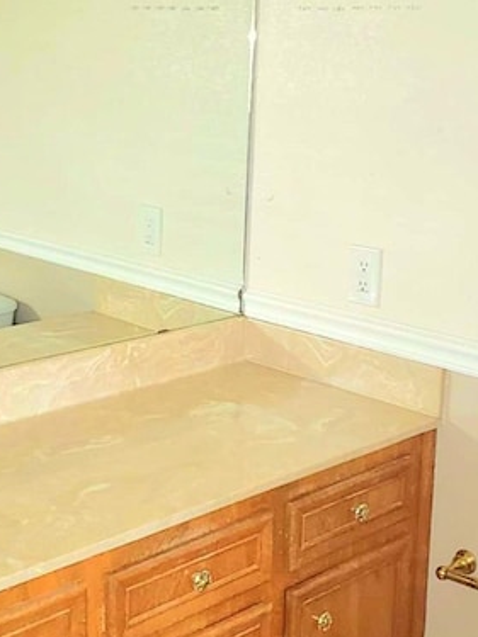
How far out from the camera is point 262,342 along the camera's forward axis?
2573 millimetres

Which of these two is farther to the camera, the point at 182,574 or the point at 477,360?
the point at 477,360

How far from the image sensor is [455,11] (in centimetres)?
210

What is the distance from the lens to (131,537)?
172 centimetres

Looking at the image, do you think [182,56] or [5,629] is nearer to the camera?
[5,629]

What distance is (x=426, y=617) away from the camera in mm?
2375

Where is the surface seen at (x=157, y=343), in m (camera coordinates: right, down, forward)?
(-0.18, 0.06, 2.43)

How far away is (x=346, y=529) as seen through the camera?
214 cm

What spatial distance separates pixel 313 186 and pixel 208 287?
35 centimetres

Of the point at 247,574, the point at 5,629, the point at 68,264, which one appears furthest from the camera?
the point at 68,264

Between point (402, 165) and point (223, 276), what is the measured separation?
1.74 ft

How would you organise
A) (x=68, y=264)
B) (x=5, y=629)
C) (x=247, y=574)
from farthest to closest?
(x=68, y=264) → (x=247, y=574) → (x=5, y=629)

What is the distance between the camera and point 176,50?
2451mm

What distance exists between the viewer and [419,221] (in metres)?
2.22

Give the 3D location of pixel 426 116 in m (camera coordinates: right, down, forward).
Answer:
(0.36, -0.39, 2.18)

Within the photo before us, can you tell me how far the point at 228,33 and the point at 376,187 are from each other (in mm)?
504

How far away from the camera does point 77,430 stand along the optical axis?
2.14 m

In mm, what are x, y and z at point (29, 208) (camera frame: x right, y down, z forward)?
(-428, -226, 2270)

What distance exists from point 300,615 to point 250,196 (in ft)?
3.10

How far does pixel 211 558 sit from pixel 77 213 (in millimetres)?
855

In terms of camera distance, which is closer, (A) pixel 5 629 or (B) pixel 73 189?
(A) pixel 5 629

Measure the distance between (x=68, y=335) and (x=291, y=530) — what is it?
624mm

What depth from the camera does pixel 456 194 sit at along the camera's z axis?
7.08ft
